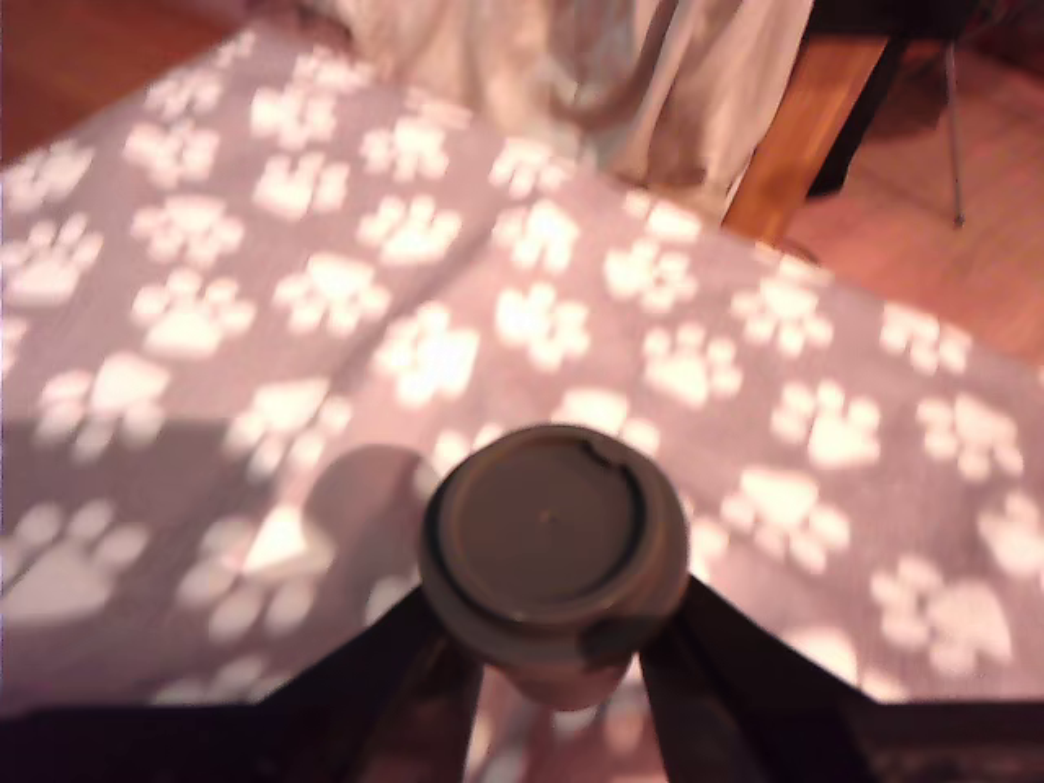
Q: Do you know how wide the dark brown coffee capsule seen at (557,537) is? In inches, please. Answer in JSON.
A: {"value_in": 1.2}
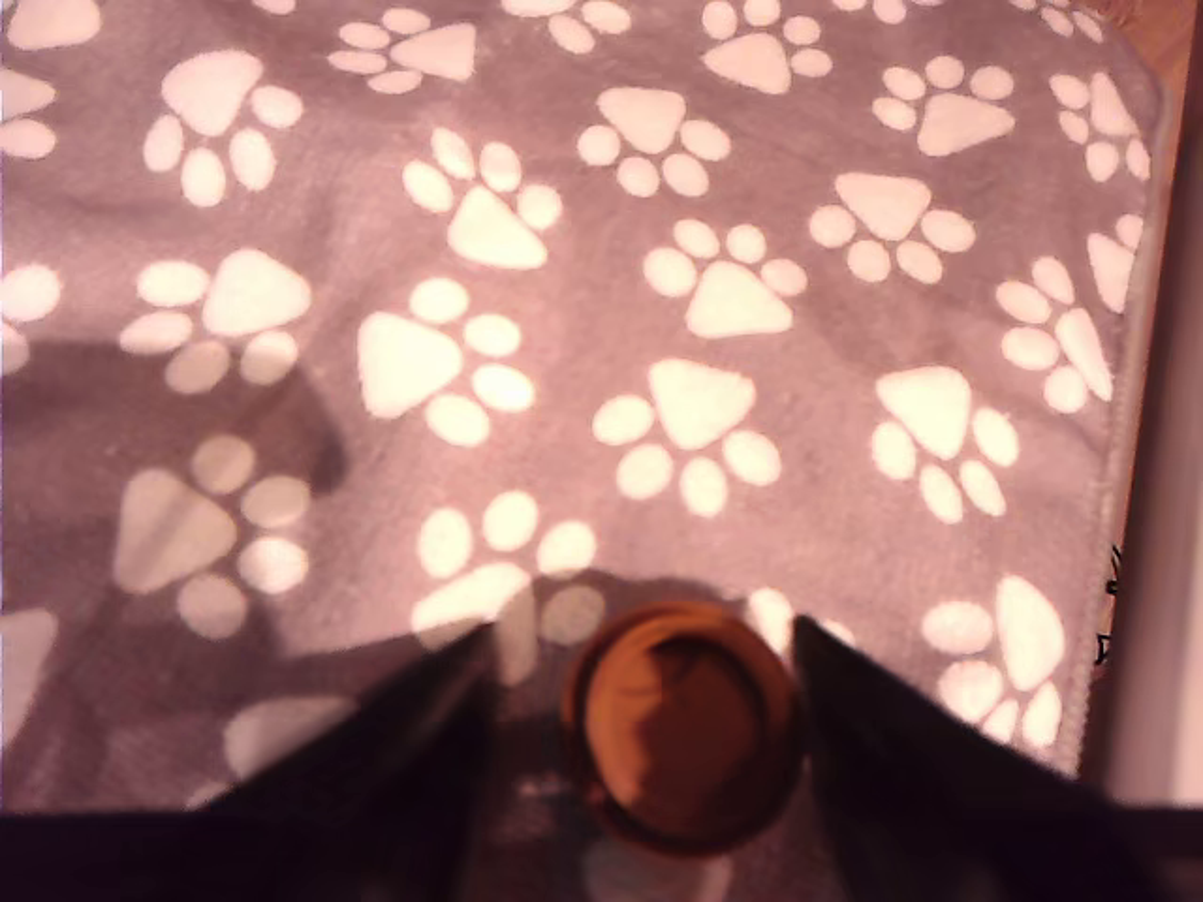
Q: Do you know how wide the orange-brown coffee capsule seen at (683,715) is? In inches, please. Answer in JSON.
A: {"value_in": 1.1}
